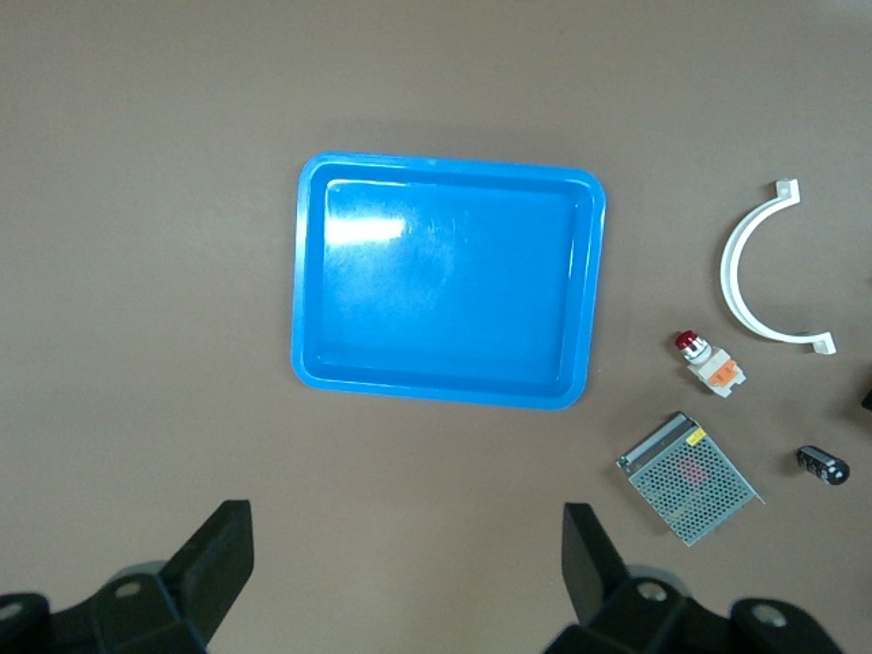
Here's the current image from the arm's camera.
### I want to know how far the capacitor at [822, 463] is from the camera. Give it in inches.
Approximately 22.6 inches

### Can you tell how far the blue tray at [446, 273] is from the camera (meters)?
Approximately 0.609 meters

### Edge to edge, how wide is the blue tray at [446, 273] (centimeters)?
Approximately 33.0 centimeters

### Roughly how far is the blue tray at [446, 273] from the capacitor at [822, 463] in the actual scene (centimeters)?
Approximately 46.5 centimeters

